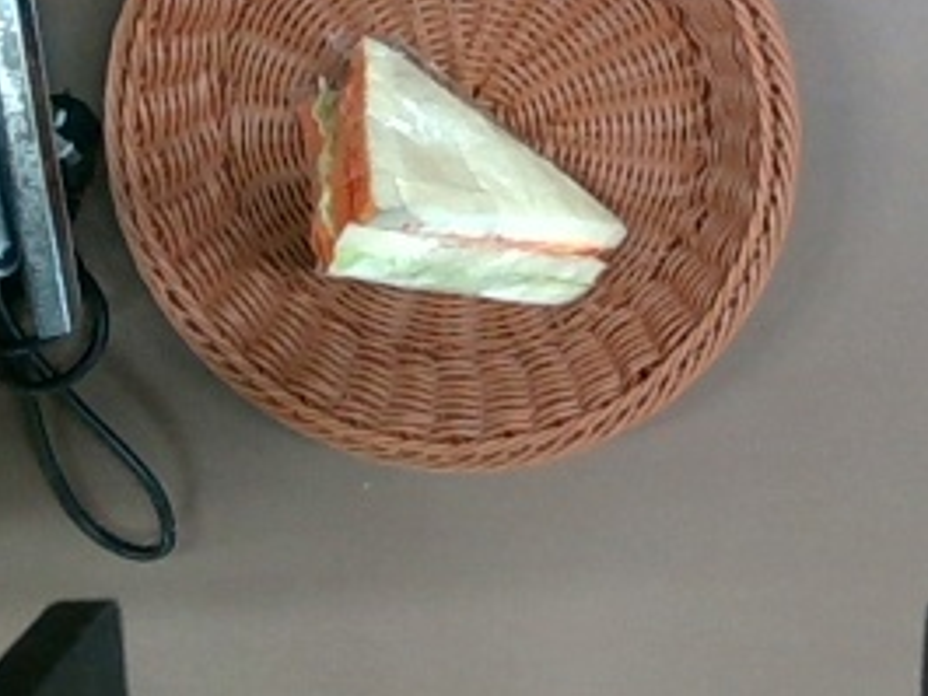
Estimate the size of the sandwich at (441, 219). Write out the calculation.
Physical size ≈ 12.8 cm
Endpoints: (312, 122), (549, 302)
Apparent size = sqrt((549 - 312)^2 + (302 - 122)^2) = 298 px
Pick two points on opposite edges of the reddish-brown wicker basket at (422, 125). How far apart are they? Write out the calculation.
Physical size ≈ 28.7 cm
Endpoints: (110, 125), (796, 125)
Apparent size = 796 - 110 = 686 px
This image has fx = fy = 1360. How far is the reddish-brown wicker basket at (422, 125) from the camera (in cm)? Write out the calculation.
Depth = focal length * physical size / apparent size = 1360 * 28.7 / 686 = 56.9 cm
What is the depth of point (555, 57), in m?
0.600
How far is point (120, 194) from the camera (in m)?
0.577
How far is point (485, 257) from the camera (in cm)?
54.7
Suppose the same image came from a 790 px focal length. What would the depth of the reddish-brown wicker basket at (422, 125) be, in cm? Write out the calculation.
Depth = focal length * physical size / apparent size = 790 * 28.7 / 686 = 33.1 cm
